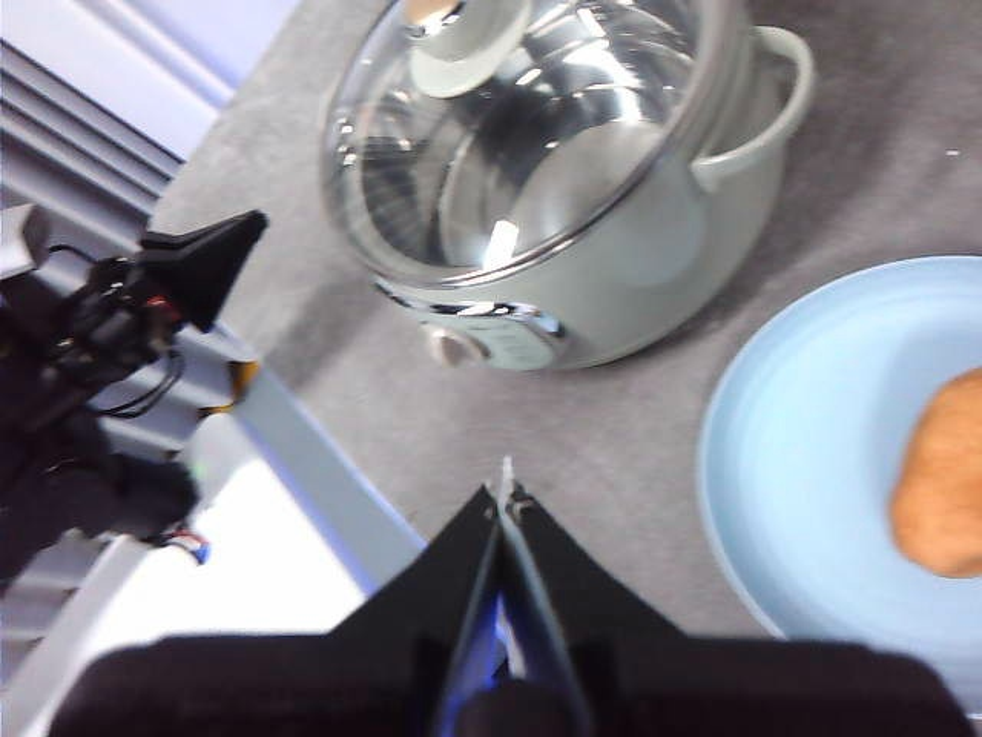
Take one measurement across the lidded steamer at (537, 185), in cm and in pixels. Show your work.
Actual size ≈ 25.8 cm
Edge pixels: (321, 185), (780, 185)
Apparent size = 780 - 321 = 459 px
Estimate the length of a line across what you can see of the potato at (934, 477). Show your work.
Actual size ≈ 7.1 cm
Edge pixels: (934, 396), (934, 573)
Apparent size = 573 - 396 = 177 px
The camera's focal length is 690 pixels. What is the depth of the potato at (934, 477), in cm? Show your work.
Distance from the camera = focal length × actual size / apparent size = 690 × 7.1 / 177 = 27.7 cm
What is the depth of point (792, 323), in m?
0.35
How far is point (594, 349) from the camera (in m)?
0.38
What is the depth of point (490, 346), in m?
0.39
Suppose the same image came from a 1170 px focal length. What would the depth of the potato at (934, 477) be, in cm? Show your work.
Distance from the camera = focal length × actual size / apparent size = 1170 × 7.1 / 177 = 46.9 cm
